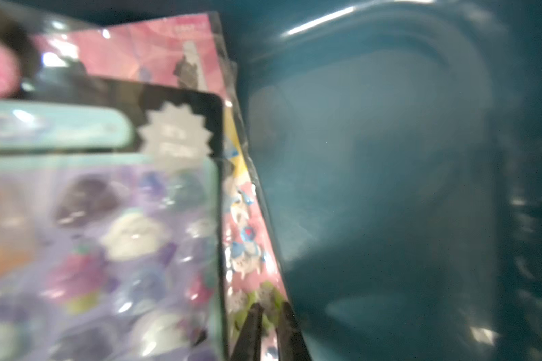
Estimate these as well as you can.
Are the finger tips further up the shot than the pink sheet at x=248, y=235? no
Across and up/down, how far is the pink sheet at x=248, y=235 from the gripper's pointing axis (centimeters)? 1.0 cm left, 2.6 cm up
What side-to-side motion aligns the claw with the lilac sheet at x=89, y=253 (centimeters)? 5.5 cm left
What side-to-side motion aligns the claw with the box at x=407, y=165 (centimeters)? 4.6 cm right
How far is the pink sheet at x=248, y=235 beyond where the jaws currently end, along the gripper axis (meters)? 0.019 m
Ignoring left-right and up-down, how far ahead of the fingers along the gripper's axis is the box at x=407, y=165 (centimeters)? 1.1 cm
